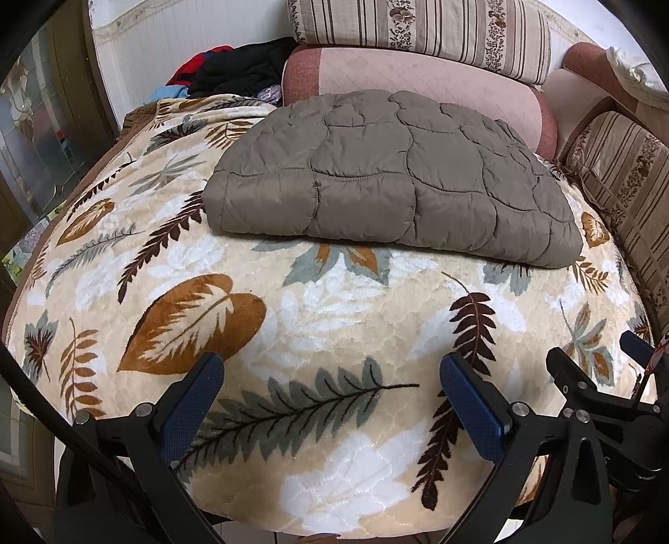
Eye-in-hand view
(1) What's the depth to the spot at pixel (x=256, y=269)?
1) 0.28 m
2) 0.13 m
Solution: 1
(2) What's the depth to the spot at pixel (x=339, y=457)?
1) 0.17 m
2) 0.08 m
Solution: 1
(3) What's the depth to the spot at pixel (x=519, y=171)?
1) 0.43 m
2) 0.27 m
3) 0.70 m
Solution: 2
(4) What's the depth to the spot at pixel (x=319, y=268)?
1) 0.28 m
2) 0.87 m
3) 0.49 m
Solution: 1
